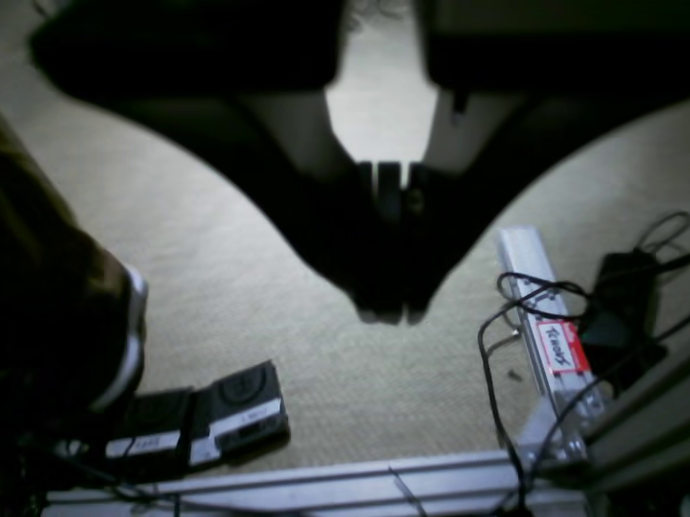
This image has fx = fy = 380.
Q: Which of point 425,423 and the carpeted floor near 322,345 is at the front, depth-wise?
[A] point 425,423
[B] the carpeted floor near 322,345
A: A
